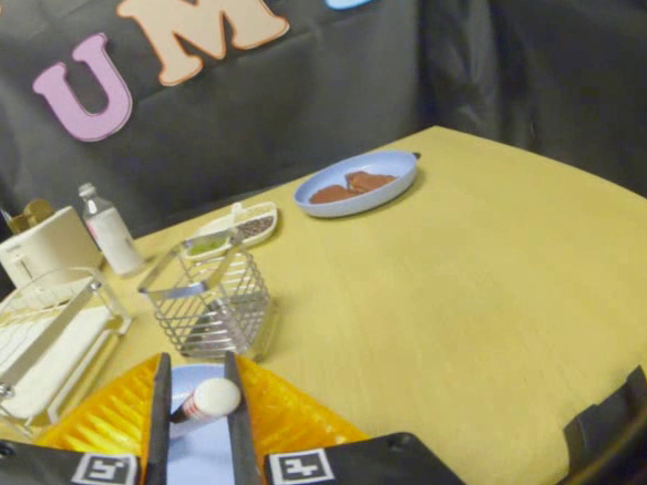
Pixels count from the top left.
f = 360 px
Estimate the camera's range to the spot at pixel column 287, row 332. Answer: It's about 30.6 cm away.
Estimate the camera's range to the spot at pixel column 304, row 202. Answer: It's about 57.1 cm away.
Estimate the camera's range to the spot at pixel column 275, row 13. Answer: It's about 68.7 cm away.
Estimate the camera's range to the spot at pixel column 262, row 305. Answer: It's about 32.0 cm away.
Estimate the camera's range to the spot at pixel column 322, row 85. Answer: It's about 77.4 cm away.
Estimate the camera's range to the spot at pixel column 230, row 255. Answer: It's about 27.9 cm away.
